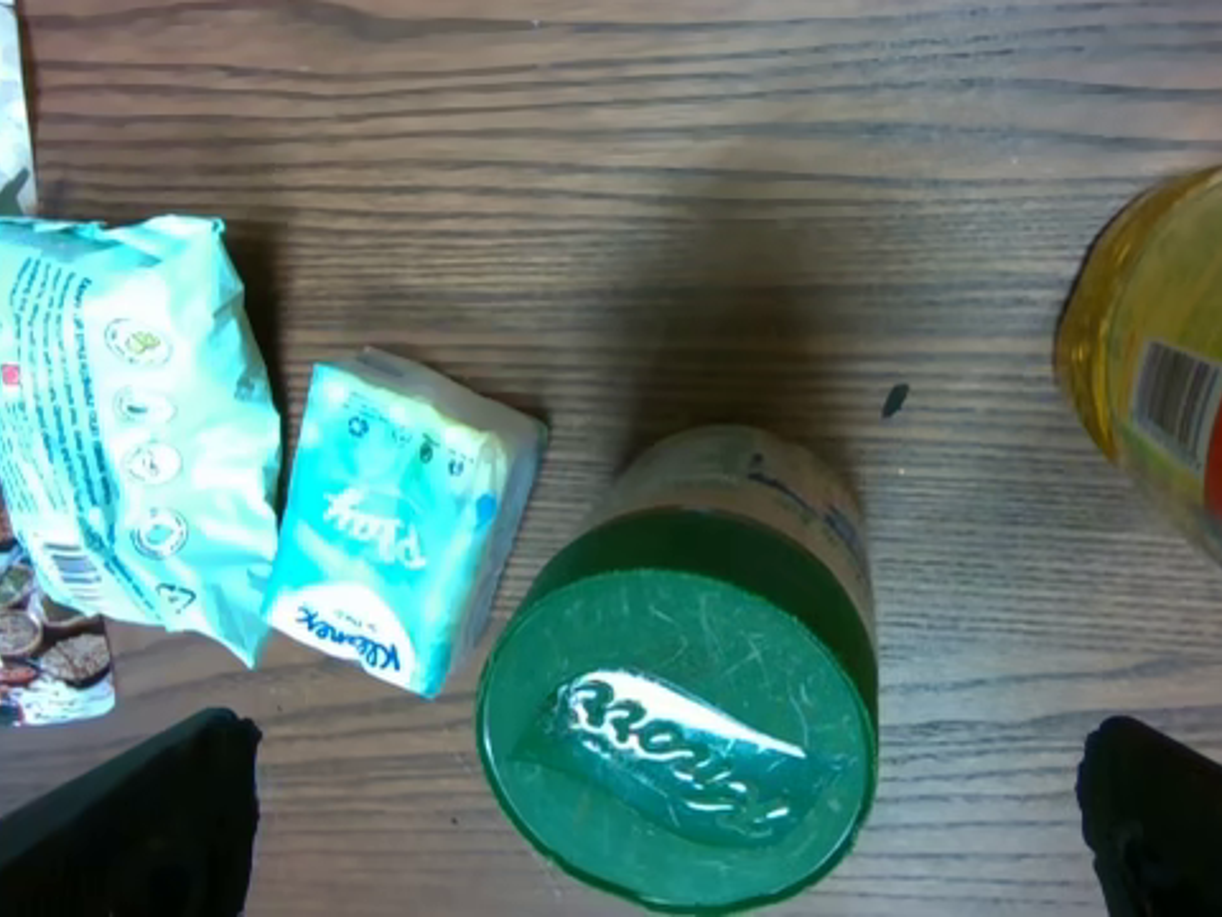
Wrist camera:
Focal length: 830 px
If crop_x is updated from the tissue pack @ x=403, y=520's center x to the green-lidded jar @ x=675, y=701's center x, does the crop move toward the right or left?
A. right
B. left
=> A. right
In image terms, which way, right or left, should the gripper shift to go from the tissue pack @ x=403, y=520 over to the green-lidded jar @ x=675, y=701?
A. right
B. left
=> A. right
Using a camera frame where z increases straight out from the lens, is the z value of the tissue pack @ x=403, y=520 larger than that of the green-lidded jar @ x=675, y=701?
A. yes
B. no
=> A. yes
With +z pointing forward from the camera, does the tissue pack @ x=403, y=520 have the greater z coordinate compared with the green-lidded jar @ x=675, y=701?
A. no
B. yes
=> B. yes
Which is nearer to bumping into the top border of the picture: the tissue pack @ x=403, y=520 or the green-lidded jar @ x=675, y=701?
A. the green-lidded jar
B. the tissue pack
=> B. the tissue pack
